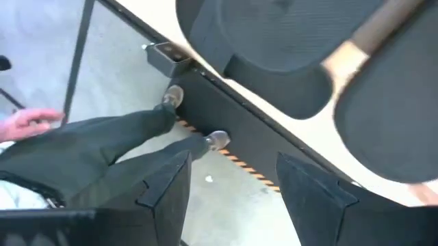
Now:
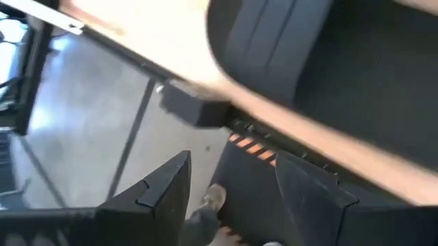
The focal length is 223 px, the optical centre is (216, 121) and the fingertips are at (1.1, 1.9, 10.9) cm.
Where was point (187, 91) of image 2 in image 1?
[167, 57]
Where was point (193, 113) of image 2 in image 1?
[169, 70]
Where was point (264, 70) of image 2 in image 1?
[211, 55]
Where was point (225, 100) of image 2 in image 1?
[189, 58]
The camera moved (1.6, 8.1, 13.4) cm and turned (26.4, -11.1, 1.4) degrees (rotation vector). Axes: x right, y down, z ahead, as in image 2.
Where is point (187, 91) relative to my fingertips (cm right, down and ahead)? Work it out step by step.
In image 1: (167, 57)
Lens distortion: small
Without the rotation = (167, 57) rotated by (-26.4, 11.1, -1.4) degrees = (212, 163)
Disparity in y = 163 - 91 = 72 px
Pixels from centre = 163 - 121 = 42 px
Depth = (focal length × move down - pixels from centre × move ahead) / disparity = (223 × 8.1 - 42 × 13.4) / 72 = (1806.3 - 562.8) / 72 = 1243.5 / 72 = 17.3 cm
Right of the camera = (x - centre x) × depth / focal length = (187 - 216) × 17.3 / 223 = -2.2 cm
Down from the camera = (y - centre y) × depth / focal length = (91 - 121) × 17.3 / 223 = -2.3 cm
Offset = (right, down, depth) - fingertips = (-2.2, -2.3, 17.3) - (1.1, 1.9, 10.9) = (-3.3, -4.2, 6.4) cm
Would the fingertips close on that exact spot? no
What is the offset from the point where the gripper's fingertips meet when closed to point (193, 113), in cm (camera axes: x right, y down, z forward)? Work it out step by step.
In image 1: (169, 70)
Lens distortion: small
Without the rotation = (169, 70) rotated by (-26.4, 11.1, -1.4) degrees = (214, 176)
Disparity in y = 176 - 113 = 63 px
Pixels from centre = 176 - 121 = 55 px
Depth = (focal length × move down - pixels from centre × move ahead) / disparity = (223 × 8.1 - 55 × 13.4) / 63 = (1806.3 - 737) / 63 = 1069.3 / 63 = 17.0 cm
Right of the camera = (x - centre x) × depth / focal length = (193 - 216) × 17.0 / 223 = -1.8 cm
Down from the camera = (y - centre y) × depth / focal length = (113 - 121) × 17.0 / 223 = -0.6 cm
Offset = (right, down, depth) - fingertips = (-1.8, -0.6, 17.0) - (1.1, 1.9, 10.9) = (-2.9, -2.5, 6.1) cm
Would the fingertips close on that exact spot? no
